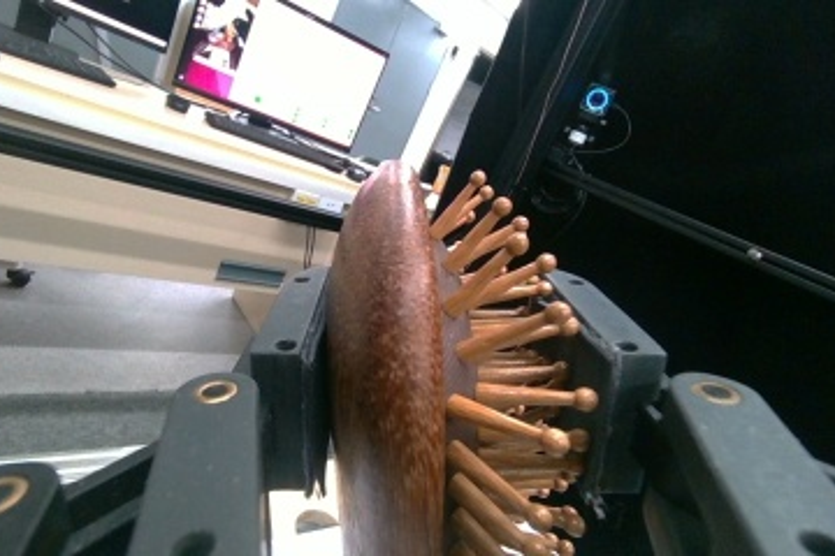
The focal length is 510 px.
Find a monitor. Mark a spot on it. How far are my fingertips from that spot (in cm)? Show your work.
Where the fingertips would meet: at (427, 310), depth ≈ 11.4 cm
Monitor: at (272, 63), depth ≈ 155.7 cm
Forward = object depth - fingertip depth = 155.7 - 11.4 = 144.3 cm
Right of the fingertips ≈ -35.6 cm
Down from the fingertips ≈ -67.2 cm
Straight-line distance = sqrt(forward^2 + right^2 + down^2) = sqrt(144.3^2 + (-35.6)^2 + (-67.2)^2) = 163.1 cm
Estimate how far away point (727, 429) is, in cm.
6.3
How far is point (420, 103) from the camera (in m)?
4.846
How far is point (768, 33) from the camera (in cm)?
104.6
